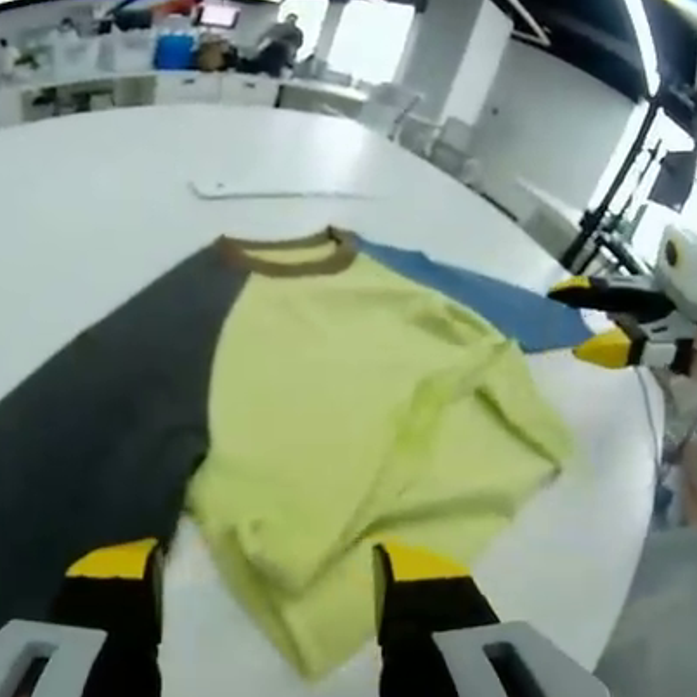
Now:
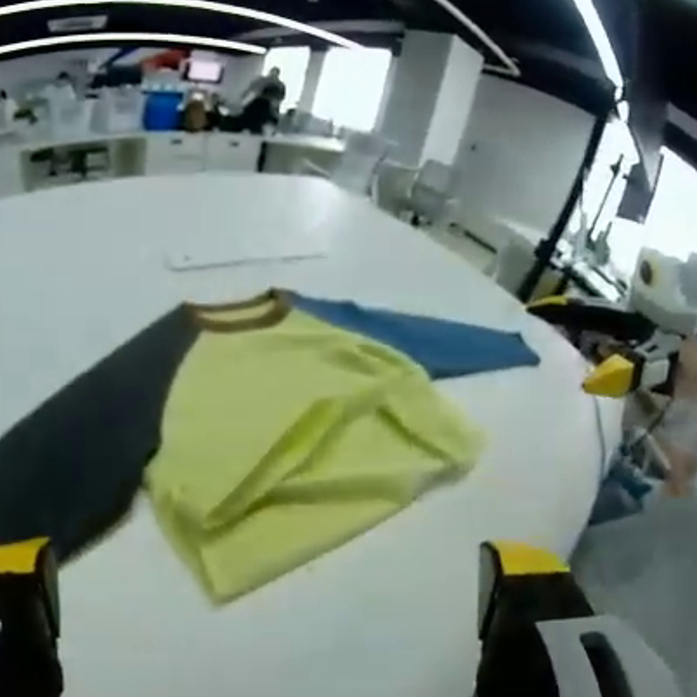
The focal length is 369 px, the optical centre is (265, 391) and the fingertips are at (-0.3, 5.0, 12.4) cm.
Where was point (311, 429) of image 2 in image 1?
[416, 420]
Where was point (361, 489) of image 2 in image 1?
[473, 502]
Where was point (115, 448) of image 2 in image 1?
[150, 442]
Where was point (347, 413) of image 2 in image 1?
[445, 396]
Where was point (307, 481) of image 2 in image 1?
[422, 493]
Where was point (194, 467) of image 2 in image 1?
[271, 484]
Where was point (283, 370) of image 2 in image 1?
[358, 333]
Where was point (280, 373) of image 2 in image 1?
[355, 337]
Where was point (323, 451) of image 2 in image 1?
[427, 450]
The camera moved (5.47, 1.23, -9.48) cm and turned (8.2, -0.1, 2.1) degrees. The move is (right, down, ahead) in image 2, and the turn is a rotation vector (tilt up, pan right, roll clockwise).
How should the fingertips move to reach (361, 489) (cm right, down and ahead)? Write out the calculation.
Same point in image 1: (473, 502)
Lens distortion: too large to triangulate
Depth ≈ 27.3 cm
Right of the camera ≈ 7.4 cm
Down from the camera ≈ 7.7 cm
From the fingertips = (right, down, depth) − fingertips = (7.4, 7.7, 27.3) − (-0.3, 5.0, 12.4) = (7.7, 2.7, 14.9) cm
Between the fingers? no
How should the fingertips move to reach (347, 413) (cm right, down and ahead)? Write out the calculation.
Same point in image 1: (445, 396)
Lens distortion: too large to triangulate
Depth ≈ 33.0 cm
Right of the camera = (x − centre x) × depth / focal length = (347 − 265) × 33.0 / 369 = 7.3 cm
Down from the camera = (y − centre y) × depth / focal length = (413 − 391) × 33.0 / 369 = 2.0 cm
From the fingertips = (right, down, depth) − fingertips = (7.3, 2.0, 33.0) − (-0.3, 5.0, 12.4) = (7.6, -3.0, 20.6) cm
Between the fingers? no
